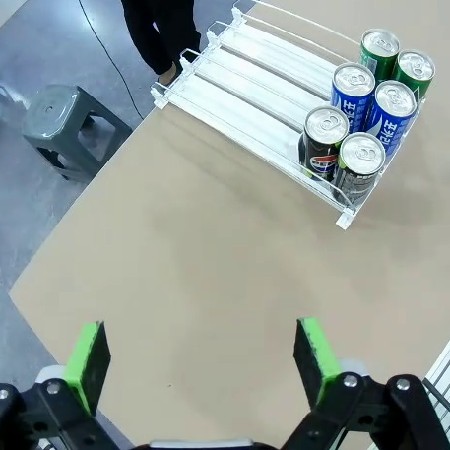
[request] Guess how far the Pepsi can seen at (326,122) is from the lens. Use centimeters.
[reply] 38.3 cm
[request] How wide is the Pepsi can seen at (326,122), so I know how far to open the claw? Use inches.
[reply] 1.8 in
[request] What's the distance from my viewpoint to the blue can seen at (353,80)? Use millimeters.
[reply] 370 mm
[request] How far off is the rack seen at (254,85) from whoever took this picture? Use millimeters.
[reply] 556 mm
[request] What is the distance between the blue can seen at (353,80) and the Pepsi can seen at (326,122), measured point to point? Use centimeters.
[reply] 6.3 cm
